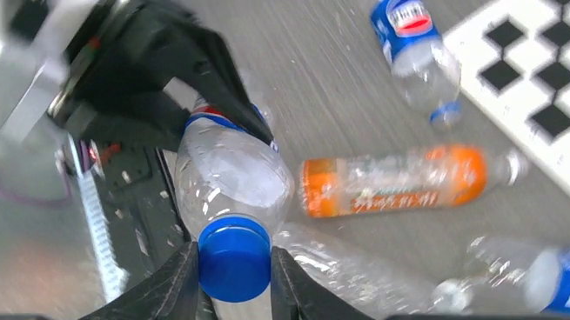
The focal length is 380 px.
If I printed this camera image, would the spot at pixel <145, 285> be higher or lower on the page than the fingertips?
The spot at pixel <145, 285> is lower in the camera image.
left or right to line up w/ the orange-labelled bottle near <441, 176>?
Right, judging by the image.
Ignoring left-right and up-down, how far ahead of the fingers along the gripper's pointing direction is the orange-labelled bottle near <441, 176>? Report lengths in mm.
169 mm along the approach axis.
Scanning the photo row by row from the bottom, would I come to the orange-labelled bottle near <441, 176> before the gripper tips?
No.
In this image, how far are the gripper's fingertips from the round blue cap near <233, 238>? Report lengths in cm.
1.1 cm.
